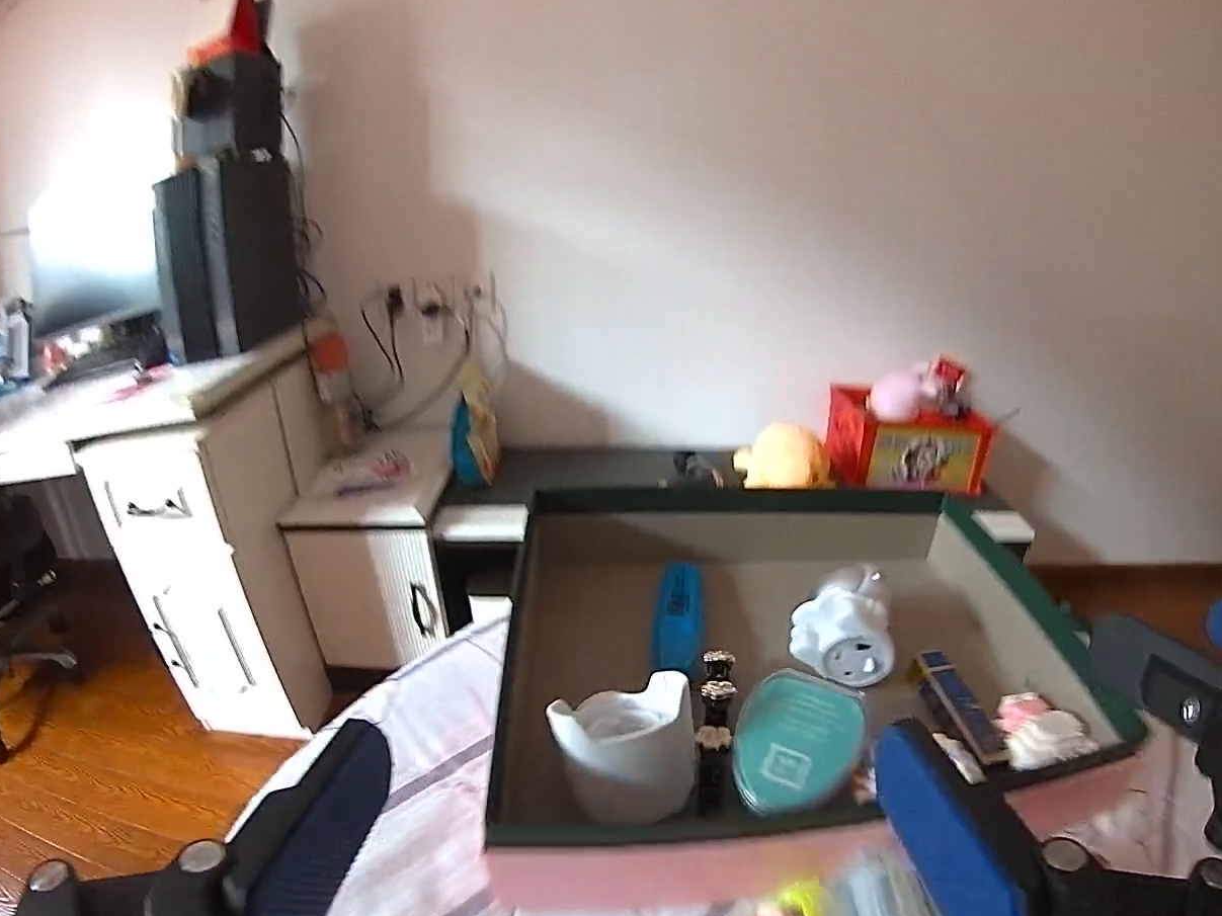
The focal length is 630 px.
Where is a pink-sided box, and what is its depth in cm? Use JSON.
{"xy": [693, 870], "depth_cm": 19.0}
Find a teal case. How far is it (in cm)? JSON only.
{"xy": [799, 744], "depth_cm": 23.1}
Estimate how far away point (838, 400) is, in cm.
125.9
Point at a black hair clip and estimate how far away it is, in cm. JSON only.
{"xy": [715, 734], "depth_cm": 24.6}
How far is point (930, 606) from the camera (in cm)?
36.2
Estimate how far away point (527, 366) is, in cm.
126.3
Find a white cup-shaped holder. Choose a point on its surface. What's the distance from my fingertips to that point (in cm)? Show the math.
Where the fingertips would meet: at (626, 711), depth ~ 13.1 cm
White cup-shaped holder: at (627, 744), depth ~ 21.3 cm
Ahead = object depth - fingertip depth = 21.3 - 13.1 = 8.2 cm
Right of the fingertips ~ 0.0 cm
Down from the fingertips ~ 3.4 cm
Straight-line distance = sqrt(ahead**2 + right**2 + down**2) = sqrt(8.2**2 + 0.0**2 + 3.4**2) = 8.9 cm
